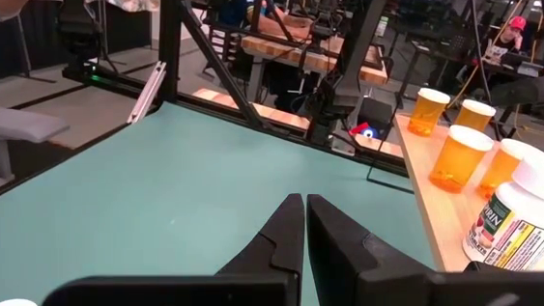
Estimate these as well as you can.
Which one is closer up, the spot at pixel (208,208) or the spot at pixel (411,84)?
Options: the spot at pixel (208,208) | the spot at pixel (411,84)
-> the spot at pixel (208,208)
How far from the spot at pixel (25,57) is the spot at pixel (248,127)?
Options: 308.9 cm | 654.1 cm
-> 308.9 cm
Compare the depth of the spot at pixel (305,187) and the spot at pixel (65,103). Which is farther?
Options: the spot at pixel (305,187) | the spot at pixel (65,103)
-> the spot at pixel (65,103)
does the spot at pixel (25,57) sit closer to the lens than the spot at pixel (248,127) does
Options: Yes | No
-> No
